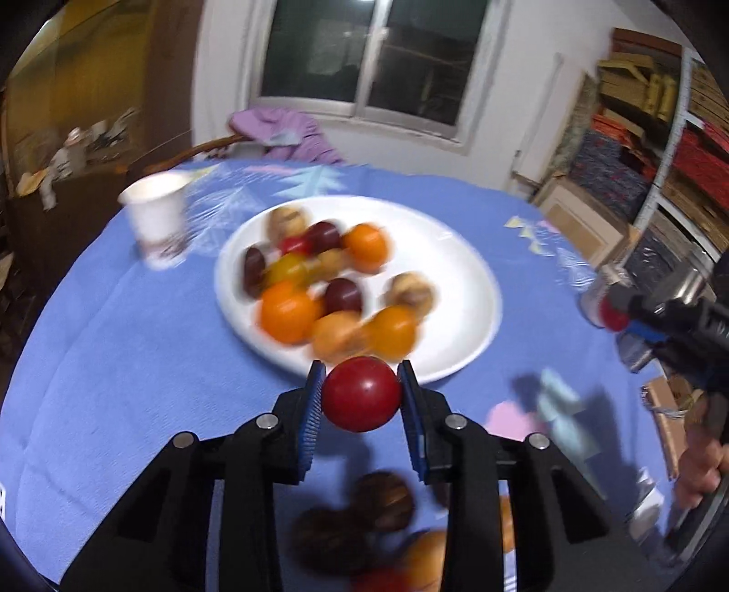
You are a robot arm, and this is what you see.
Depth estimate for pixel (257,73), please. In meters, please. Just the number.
0.955
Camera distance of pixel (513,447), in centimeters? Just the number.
6.8
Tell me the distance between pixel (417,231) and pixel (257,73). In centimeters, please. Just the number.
132.0
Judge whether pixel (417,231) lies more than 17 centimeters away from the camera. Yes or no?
Yes.
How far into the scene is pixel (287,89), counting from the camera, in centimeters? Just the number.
106.5
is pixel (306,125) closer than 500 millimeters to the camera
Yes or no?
No.
